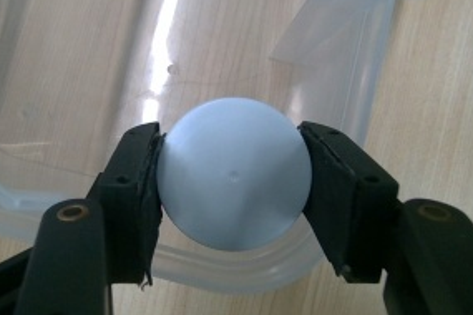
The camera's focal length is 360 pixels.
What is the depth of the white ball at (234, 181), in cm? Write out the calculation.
Physical size ≈ 3.7 cm
Opposite edges: (234, 98), (234, 249)
Size in pixels = 249 - 98 = 151 px
Distance = focal length * physical size / size in pixels = 360 * 3.7 / 151 = 8.8 cm
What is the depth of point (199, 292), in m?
0.207
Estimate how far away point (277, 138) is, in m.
0.088
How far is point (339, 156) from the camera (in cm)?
8.1
